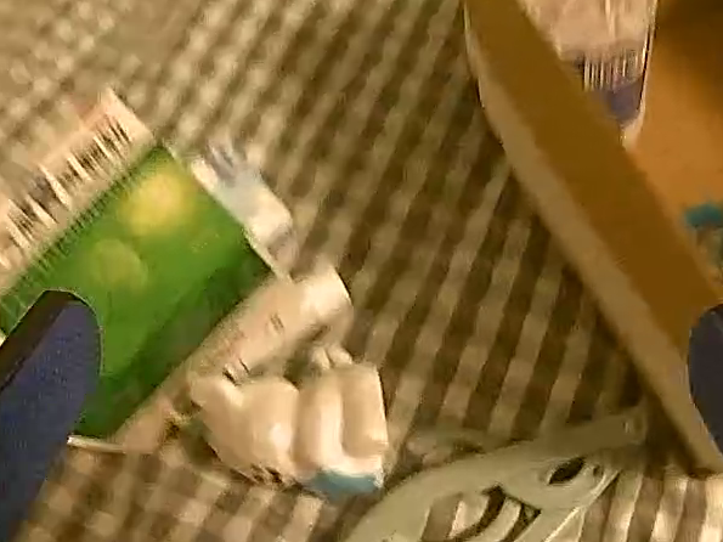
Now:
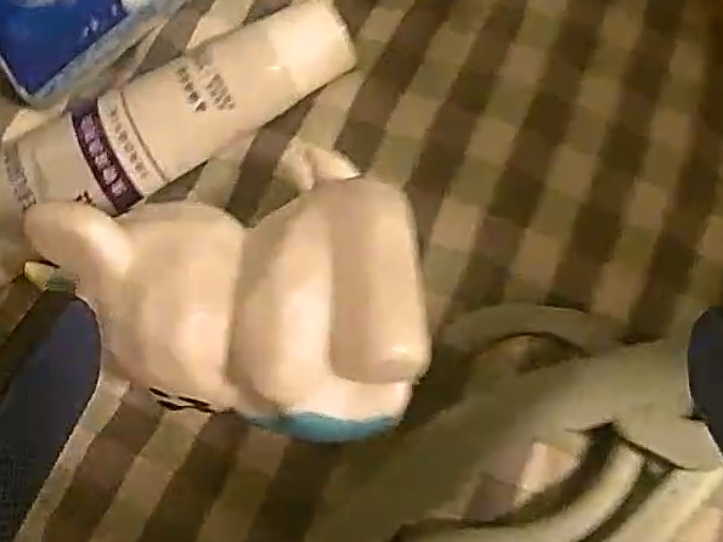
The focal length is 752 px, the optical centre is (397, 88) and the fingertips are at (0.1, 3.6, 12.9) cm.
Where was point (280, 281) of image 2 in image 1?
[317, 406]
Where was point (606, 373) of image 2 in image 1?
[494, 459]
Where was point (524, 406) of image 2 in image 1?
[450, 477]
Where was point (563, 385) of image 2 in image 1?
[472, 466]
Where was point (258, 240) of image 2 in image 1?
[304, 391]
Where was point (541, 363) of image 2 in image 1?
[460, 457]
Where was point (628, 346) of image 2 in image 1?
[508, 445]
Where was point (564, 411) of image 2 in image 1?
[473, 480]
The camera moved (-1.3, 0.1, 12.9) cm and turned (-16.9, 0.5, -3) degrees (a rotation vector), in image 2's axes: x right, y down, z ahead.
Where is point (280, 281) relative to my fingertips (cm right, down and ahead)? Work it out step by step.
In image 1: (317, 406)
Lens distortion: too large to triangulate
Depth ≈ 10.7 cm
Right of the camera = (x − centre x) × depth / focal length = (280 − 397) × 10.7 / 752 = -1.7 cm
Down from the camera = (y − centre y) × depth / focal length = (281 − 88) × 10.7 / 752 = 2.7 cm
Offset = (right, down, depth) − fingertips = (-1.7, 2.7, 10.7) − (0.1, 3.6, 12.9) = (-1.8, -0.9, -2.2) cm
Is that point where the fingertips would close? maybe
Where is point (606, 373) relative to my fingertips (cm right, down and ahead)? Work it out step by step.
In image 1: (494, 459)
Lens distortion: too large to triangulate
Depth ≈ 12.9 cm
Right of the camera ≈ 3.9 cm
Down from the camera ≈ 5.3 cm
Offset = (right, down, depth) − fingertips = (3.9, 5.3, 12.9) − (0.1, 3.6, 12.9) = (3.8, 1.7, 0.0) cm
Is that point where the fingertips would close? maybe
